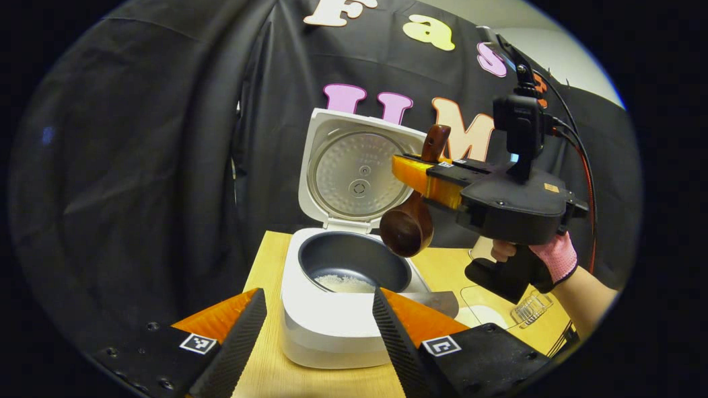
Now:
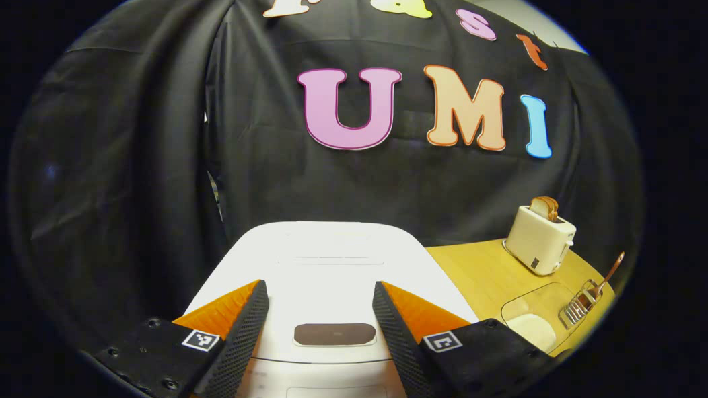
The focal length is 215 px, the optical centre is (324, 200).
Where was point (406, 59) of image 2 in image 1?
[419, 88]
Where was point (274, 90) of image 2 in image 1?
[302, 96]
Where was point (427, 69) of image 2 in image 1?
[434, 101]
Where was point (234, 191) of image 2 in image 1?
[255, 183]
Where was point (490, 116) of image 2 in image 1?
[478, 147]
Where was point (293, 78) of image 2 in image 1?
[319, 87]
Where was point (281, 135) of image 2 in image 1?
[303, 138]
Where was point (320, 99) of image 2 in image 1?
[339, 112]
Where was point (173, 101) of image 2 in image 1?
[215, 92]
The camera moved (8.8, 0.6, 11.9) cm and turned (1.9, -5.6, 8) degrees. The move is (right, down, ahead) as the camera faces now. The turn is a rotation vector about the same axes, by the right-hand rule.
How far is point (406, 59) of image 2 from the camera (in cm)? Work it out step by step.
Match in image 1: (419, 88)
Lens distortion: too large to triangulate
Estimated depth ≈ 47.1 cm
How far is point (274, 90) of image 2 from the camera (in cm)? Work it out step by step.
Match in image 1: (302, 96)
Lens distortion: too large to triangulate
Estimated depth ≈ 53.1 cm
